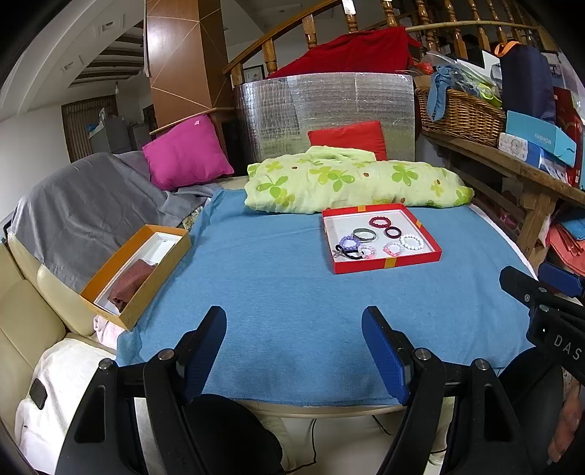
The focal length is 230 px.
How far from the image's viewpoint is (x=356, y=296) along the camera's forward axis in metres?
0.419

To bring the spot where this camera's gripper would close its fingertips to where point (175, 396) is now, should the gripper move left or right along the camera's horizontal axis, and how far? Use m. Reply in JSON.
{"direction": "left", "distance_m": 0.037}

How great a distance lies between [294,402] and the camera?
0.327 metres

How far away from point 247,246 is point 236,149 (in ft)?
2.943

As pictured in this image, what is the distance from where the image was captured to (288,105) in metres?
1.070

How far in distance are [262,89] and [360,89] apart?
54.3 cm

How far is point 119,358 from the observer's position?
0.332m

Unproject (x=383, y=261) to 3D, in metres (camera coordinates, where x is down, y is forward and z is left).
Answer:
(0.024, 0.454, -0.196)

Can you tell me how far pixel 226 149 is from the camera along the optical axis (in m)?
1.122

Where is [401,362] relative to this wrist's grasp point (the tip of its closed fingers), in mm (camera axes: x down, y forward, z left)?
(6, -62, -41)

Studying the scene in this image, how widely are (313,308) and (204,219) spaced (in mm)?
567

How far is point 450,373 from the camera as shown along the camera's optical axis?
0.060 metres

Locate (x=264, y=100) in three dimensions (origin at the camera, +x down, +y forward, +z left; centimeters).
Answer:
(-85.0, 105.5, 15.9)

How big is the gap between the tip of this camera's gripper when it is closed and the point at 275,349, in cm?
27.6

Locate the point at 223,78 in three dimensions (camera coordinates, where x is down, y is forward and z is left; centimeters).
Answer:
(-102.2, 99.7, 41.0)

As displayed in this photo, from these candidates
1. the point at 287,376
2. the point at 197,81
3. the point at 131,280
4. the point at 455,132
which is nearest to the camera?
the point at 287,376

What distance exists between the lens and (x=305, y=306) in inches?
16.66

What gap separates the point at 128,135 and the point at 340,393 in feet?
17.034

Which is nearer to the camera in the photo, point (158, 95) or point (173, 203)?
point (173, 203)

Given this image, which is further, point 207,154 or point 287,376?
point 207,154

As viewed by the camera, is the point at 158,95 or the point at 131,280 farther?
the point at 158,95

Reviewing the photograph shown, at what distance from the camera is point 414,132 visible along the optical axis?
1.011 meters

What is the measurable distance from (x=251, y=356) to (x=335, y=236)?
37.2 cm

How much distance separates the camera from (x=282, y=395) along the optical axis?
331 mm

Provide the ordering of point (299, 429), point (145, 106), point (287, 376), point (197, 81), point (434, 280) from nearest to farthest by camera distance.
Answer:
point (287, 376) → point (434, 280) → point (299, 429) → point (197, 81) → point (145, 106)

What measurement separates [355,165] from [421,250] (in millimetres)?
390

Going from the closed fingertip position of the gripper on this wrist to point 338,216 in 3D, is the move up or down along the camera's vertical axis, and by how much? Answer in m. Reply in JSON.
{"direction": "up", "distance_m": 0.141}
